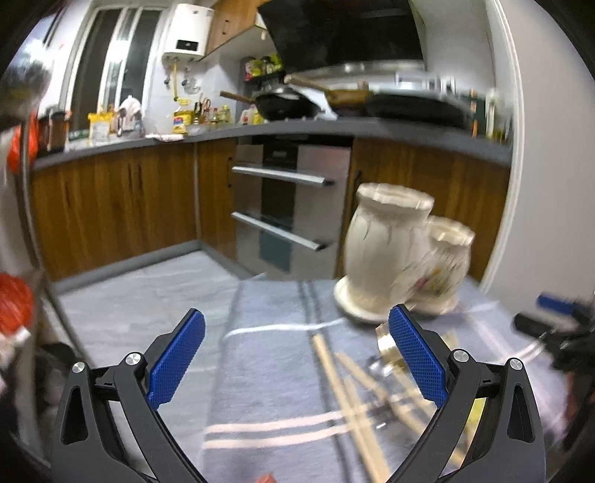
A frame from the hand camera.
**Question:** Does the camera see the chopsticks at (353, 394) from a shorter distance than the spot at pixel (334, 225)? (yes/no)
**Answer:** Yes.

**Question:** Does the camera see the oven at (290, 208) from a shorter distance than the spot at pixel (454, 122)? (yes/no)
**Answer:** No.

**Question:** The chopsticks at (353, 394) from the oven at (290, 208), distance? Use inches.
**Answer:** Roughly 27.8 in.

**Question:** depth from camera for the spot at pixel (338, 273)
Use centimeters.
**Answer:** Its depth is about 74.1 cm.

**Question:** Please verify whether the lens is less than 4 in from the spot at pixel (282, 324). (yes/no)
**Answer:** No.

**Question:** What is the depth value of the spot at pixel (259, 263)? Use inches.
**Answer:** Somewhere near 41.3 in.

